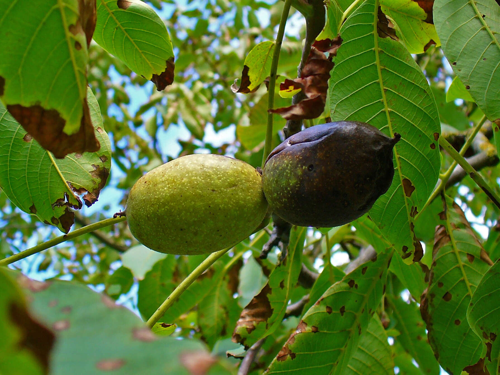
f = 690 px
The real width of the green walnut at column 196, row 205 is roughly 38 millimetres.
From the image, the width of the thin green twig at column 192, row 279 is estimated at 3 millimetres.
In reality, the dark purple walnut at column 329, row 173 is 36 millimetres wide.
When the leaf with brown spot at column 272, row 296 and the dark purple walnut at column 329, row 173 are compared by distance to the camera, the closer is the dark purple walnut.
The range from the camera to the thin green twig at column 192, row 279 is 279 millimetres.
